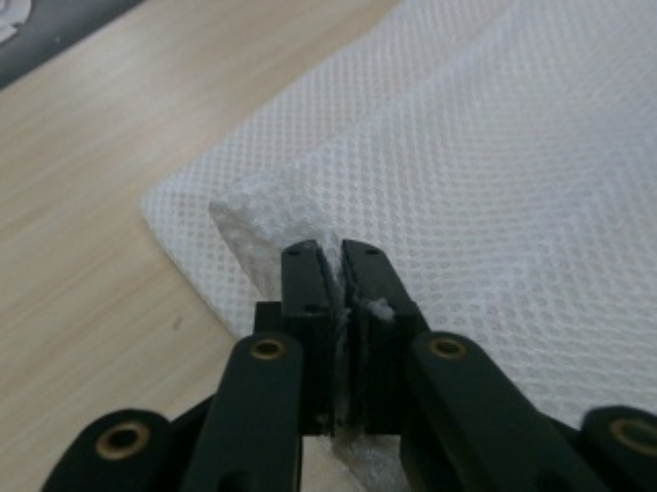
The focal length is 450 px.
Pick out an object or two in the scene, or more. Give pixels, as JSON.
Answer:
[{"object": "white mesh cloth", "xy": [516, 185]}]

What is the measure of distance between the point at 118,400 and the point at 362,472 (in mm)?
92

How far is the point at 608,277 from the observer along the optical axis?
14.6cm

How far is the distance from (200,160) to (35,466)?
0.13 metres

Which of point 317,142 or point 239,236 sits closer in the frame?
point 239,236

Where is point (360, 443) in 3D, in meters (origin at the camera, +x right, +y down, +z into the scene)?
(0.006, 0.040, 0.091)

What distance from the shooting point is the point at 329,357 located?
81mm

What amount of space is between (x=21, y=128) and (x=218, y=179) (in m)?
0.13

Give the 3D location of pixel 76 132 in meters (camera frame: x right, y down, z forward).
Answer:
(-0.126, -0.057, 0.213)

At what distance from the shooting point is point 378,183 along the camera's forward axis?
0.564ft

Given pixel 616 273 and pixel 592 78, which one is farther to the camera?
pixel 592 78

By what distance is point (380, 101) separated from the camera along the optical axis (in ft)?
0.63

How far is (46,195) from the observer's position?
19.5cm

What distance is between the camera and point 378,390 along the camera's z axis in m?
0.08

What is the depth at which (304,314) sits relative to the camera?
79mm

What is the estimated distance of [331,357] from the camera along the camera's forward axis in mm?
82

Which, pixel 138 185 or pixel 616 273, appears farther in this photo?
pixel 138 185

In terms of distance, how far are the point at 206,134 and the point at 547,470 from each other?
183 mm
